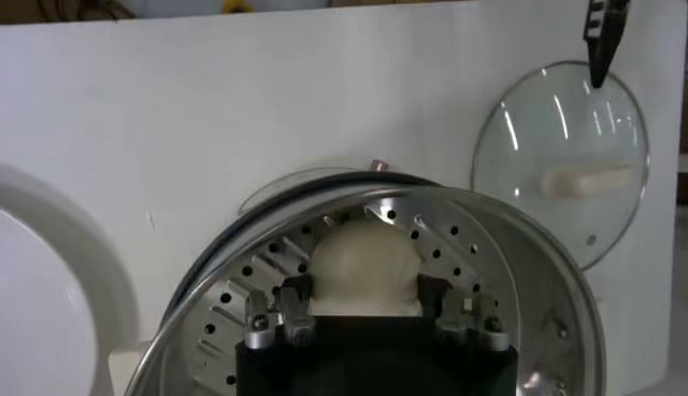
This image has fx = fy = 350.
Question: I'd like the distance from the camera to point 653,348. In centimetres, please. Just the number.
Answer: 56.6

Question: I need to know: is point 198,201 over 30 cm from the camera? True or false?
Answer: True

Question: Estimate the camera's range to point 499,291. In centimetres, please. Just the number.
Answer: 28.9

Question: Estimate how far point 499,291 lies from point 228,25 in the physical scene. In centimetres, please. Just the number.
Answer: 34.7

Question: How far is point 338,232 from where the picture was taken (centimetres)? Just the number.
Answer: 25.3

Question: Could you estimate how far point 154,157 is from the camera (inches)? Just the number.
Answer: 13.3

